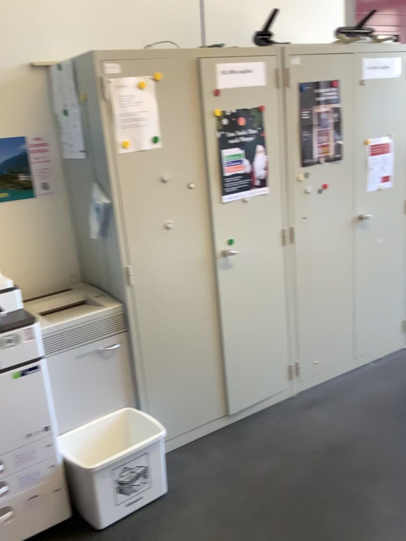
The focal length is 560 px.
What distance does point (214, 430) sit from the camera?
295 centimetres

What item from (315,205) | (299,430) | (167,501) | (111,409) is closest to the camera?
(167,501)

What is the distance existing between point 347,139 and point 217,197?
94cm

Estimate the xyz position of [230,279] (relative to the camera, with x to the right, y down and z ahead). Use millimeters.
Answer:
(141, 46, 2845)

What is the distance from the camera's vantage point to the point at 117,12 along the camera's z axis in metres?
2.81

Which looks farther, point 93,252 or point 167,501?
point 93,252

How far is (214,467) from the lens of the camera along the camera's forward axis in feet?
8.74

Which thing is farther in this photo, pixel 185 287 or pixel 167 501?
pixel 185 287

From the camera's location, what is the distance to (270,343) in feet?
10.1

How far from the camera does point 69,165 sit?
276cm

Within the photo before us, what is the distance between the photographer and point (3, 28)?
2.51 metres

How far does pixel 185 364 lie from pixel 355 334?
125 centimetres

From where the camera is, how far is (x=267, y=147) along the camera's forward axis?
284 cm

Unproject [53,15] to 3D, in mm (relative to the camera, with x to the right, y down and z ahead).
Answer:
(-702, -1199, 2629)

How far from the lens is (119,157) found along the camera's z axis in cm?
240

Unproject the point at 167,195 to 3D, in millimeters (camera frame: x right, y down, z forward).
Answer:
(-163, -346, 2562)

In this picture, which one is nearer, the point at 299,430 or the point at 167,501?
the point at 167,501

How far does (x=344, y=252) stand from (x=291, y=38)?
53.2 inches

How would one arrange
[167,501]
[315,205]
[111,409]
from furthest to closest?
[315,205], [111,409], [167,501]

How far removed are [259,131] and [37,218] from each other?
1.18 metres

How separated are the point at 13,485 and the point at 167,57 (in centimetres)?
189

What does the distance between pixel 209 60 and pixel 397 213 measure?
1.62m

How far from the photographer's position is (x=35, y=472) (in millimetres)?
2196
